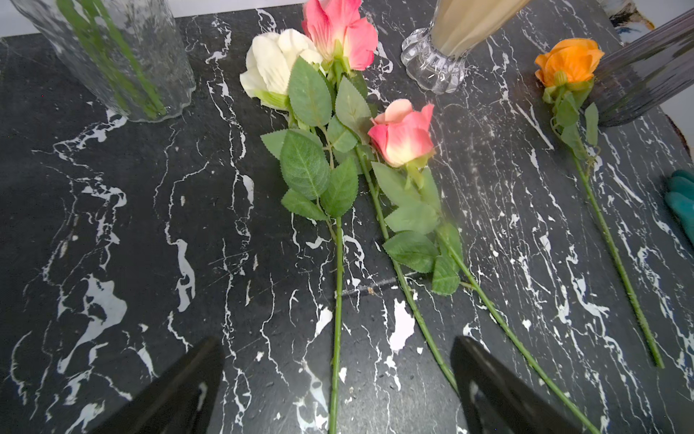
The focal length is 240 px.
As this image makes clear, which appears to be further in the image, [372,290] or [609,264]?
[609,264]

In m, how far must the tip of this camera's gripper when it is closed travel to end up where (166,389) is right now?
0.056

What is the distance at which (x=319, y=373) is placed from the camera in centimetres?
19.6

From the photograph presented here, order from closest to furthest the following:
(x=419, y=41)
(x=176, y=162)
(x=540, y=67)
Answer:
(x=176, y=162), (x=419, y=41), (x=540, y=67)

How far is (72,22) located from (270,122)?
0.453 ft

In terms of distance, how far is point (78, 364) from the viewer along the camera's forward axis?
0.162 metres

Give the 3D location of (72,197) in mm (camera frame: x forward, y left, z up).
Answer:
(187, 206, 10)

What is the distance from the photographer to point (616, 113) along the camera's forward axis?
0.362m

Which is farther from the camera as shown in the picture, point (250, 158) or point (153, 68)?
point (250, 158)

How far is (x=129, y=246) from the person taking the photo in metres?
0.187

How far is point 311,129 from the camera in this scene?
9.25 inches

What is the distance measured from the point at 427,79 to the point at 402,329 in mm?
279

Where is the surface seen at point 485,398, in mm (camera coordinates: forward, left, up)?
(84, -50, -60)

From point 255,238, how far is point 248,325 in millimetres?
66

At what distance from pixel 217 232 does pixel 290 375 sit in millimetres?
124

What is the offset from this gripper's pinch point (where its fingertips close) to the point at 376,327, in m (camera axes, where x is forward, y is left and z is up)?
(0.123, -0.033, -0.047)

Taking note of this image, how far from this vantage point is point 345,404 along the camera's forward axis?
0.638 ft

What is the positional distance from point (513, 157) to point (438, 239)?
0.571 feet

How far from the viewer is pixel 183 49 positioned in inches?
7.83

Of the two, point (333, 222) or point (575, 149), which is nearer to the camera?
point (333, 222)

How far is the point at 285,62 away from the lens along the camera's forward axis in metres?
0.223

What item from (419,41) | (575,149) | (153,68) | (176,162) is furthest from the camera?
(575,149)

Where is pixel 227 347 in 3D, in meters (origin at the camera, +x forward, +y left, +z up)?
(0.185, 0.085, -0.096)

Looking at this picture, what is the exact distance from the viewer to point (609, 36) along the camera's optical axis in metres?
0.477

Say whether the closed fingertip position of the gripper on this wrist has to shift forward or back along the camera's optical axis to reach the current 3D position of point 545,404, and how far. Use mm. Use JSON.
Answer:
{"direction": "back", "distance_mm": 27}

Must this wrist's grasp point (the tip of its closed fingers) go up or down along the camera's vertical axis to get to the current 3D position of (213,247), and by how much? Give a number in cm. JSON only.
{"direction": "up", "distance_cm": 2.2}

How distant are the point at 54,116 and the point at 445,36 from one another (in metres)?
0.380
